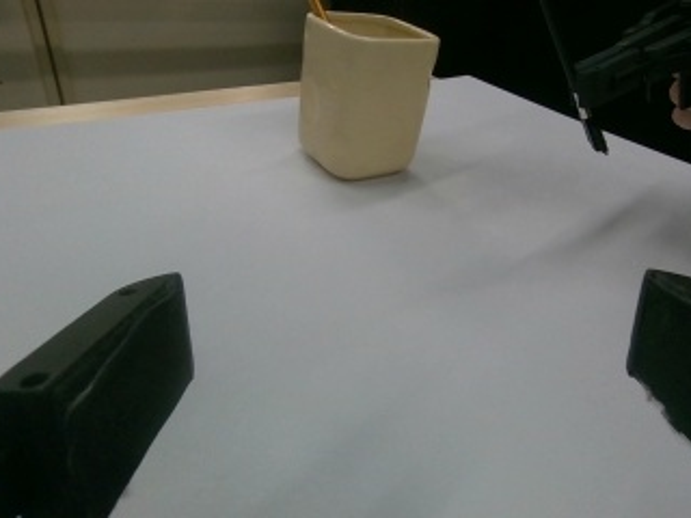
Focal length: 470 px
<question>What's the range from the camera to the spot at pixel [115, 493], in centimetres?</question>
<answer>6.6</answer>
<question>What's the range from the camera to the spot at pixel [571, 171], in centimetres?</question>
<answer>45.4</answer>
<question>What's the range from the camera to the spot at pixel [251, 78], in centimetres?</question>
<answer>167.5</answer>
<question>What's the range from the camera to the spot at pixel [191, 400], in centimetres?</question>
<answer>20.2</answer>
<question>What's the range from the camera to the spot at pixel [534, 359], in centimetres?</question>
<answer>24.6</answer>
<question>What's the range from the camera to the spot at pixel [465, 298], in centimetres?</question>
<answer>28.0</answer>
